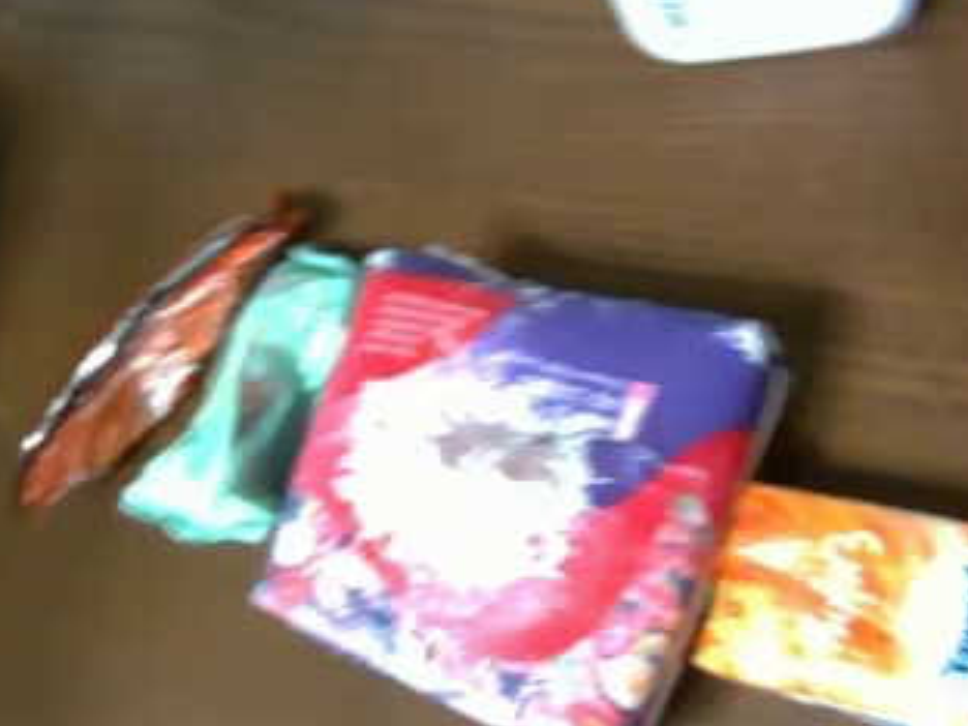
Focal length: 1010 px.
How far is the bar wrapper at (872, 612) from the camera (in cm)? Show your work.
Physical span ≈ 5.0 cm
Edge pixels: (848, 710), (898, 508)
Span in the image = √((898 − 848)² + (710 − 508)²) = 208 px
Distance from the camera = focal length × physical span ÷ span in the image = 1010 × 5.0 ÷ 208 = 24.3 cm
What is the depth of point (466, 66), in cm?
39.3
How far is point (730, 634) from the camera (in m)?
0.255
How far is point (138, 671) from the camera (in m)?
0.403
